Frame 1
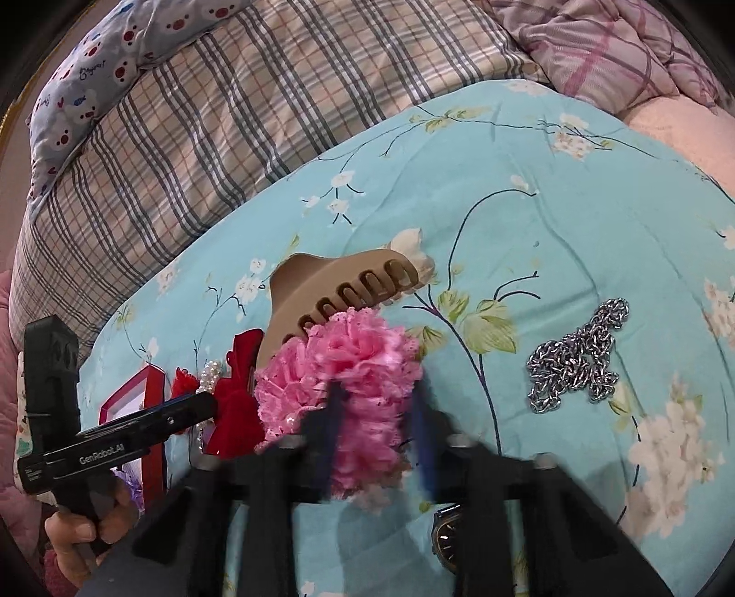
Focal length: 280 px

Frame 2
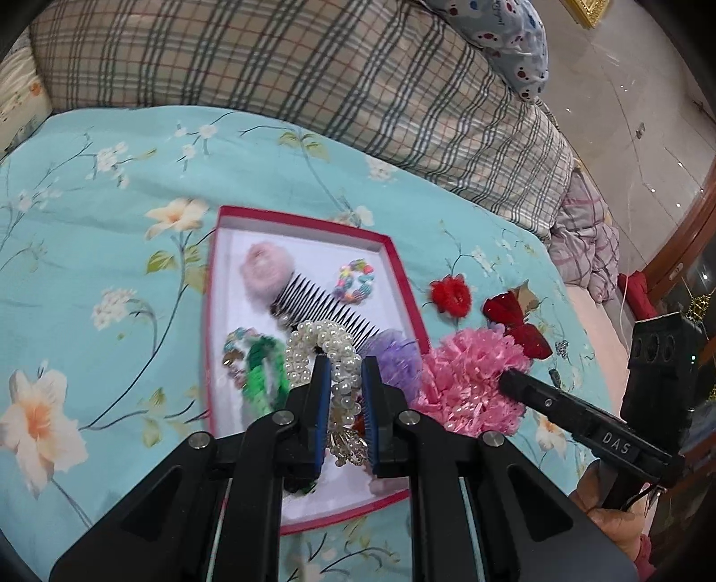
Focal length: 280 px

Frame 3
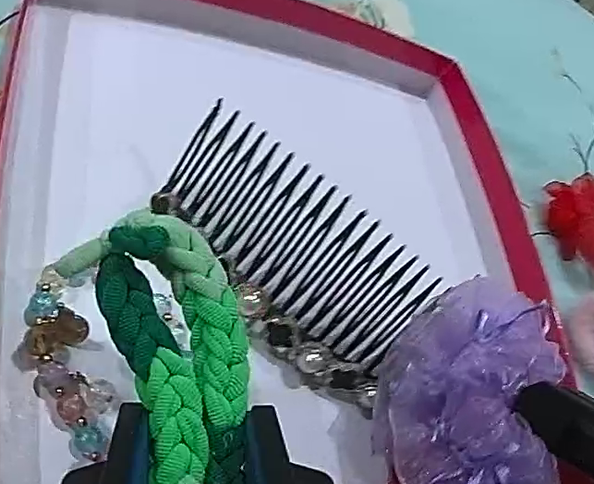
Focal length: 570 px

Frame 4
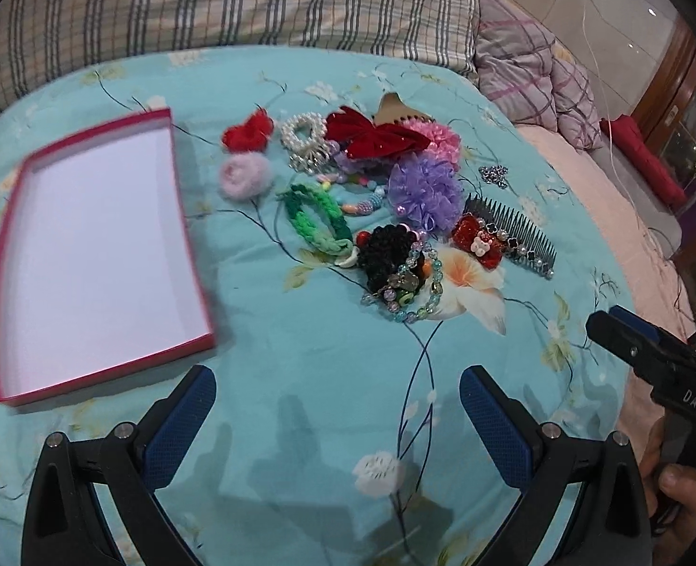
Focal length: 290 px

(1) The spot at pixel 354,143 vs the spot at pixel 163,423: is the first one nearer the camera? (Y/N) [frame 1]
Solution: N
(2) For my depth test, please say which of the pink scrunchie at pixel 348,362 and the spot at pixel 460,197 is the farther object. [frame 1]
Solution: Between the pink scrunchie at pixel 348,362 and the spot at pixel 460,197, the more distant from the lens is the spot at pixel 460,197.
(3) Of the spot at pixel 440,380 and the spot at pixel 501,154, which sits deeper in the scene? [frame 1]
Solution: Seen from the camera, of the spot at pixel 440,380 and the spot at pixel 501,154 the further one is the spot at pixel 501,154.
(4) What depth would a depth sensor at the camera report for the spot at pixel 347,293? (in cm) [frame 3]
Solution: The estimated depth of the spot at pixel 347,293 from the camera is 17.6cm.
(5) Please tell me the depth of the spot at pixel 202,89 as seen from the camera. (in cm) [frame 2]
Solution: The z-distance from the camera to the spot at pixel 202,89 is 27.5cm.
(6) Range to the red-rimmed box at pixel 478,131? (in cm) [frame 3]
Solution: The red-rimmed box at pixel 478,131 has a depth from the camera of 26.8cm.
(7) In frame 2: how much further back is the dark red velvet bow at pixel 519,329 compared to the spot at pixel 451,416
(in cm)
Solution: The depth offset of the dark red velvet bow at pixel 519,329 relative to the spot at pixel 451,416 is 17.5cm.
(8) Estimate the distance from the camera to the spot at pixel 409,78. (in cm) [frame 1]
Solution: The spot at pixel 409,78 appears at a camera distance of 29.3cm.
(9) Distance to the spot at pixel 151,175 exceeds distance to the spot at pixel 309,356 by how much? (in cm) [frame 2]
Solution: The spot at pixel 151,175 is farther from the camera than the spot at pixel 309,356 by 9.1cm.
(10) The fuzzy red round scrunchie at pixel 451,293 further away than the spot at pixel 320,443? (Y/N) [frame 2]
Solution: Y
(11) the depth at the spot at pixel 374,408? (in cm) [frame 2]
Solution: The spot at pixel 374,408 appears at a camera distance of 8.4cm.
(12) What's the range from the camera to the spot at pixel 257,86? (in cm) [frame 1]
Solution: Measured from the camera, the spot at pixel 257,86 is 27.1cm away.
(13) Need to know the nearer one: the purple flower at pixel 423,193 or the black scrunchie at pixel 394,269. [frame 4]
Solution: Of the black scrunchie at pixel 394,269 and the purple flower at pixel 423,193, the one nearer the lens is the black scrunchie.
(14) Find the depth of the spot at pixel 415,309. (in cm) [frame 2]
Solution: The distance between the lens and the spot at pixel 415,309 is 29.4cm.
